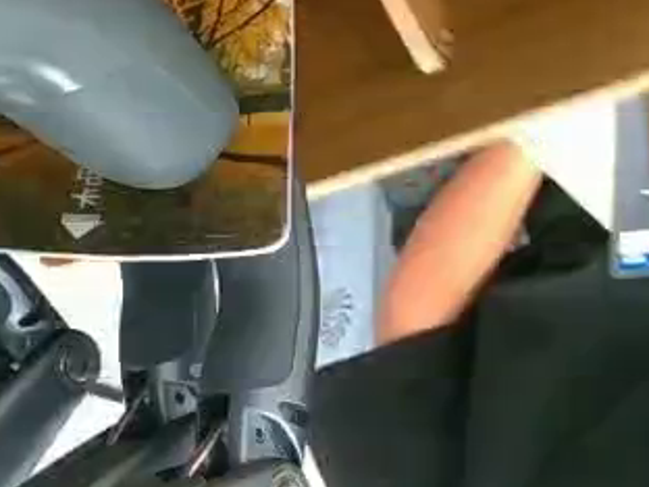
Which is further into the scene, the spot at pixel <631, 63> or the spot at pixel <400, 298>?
spot at pixel <400, 298>
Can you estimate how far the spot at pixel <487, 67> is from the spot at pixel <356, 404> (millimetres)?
641
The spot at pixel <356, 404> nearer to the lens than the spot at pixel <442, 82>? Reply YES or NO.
NO
